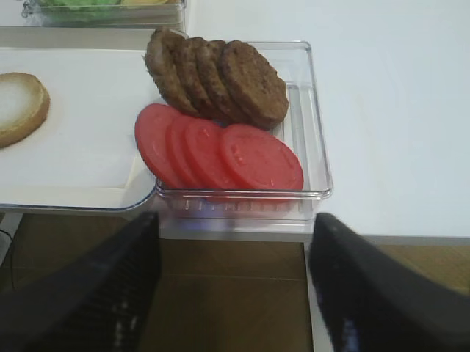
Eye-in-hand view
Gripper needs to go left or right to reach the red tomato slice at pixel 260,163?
right
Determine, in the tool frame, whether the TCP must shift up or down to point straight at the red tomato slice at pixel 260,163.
down
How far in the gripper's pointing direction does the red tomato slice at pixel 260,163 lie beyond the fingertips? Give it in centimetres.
17.9
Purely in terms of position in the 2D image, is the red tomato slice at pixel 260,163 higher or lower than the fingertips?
higher
